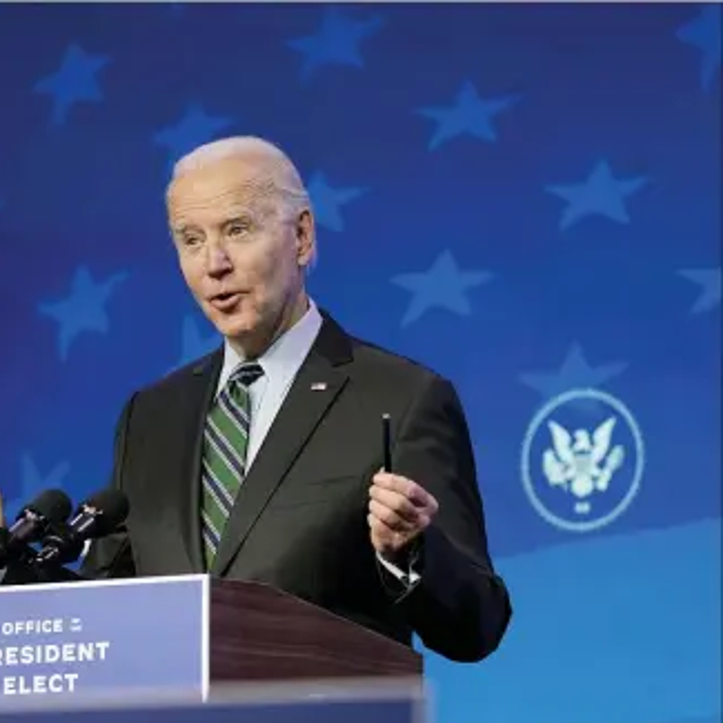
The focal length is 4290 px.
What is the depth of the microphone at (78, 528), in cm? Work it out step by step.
Edge pixels: (34, 560), (127, 498)
Actual size across the line of sight ≈ 13.8 cm
Apparent size = √((127 − 34)² + (560 − 498)²) = 112 px
Depth = focal length × actual size / apparent size = 4290 × 13.8 / 112 = 528.6 cm
